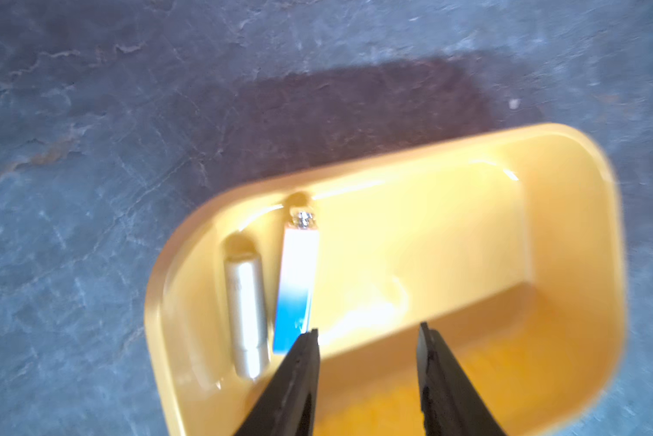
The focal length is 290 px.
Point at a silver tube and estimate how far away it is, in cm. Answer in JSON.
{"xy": [242, 271], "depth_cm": 16.5}
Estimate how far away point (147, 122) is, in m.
0.167
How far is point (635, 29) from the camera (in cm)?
25.4
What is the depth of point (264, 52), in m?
0.181
